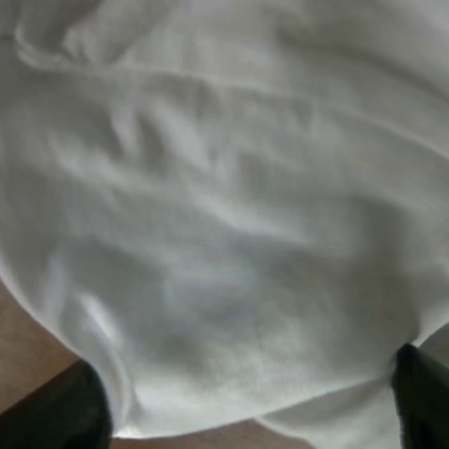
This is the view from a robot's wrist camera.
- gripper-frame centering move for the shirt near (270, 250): 0.4 centimetres to the right; 2.4 centimetres up
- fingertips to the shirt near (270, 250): 2.8 centimetres
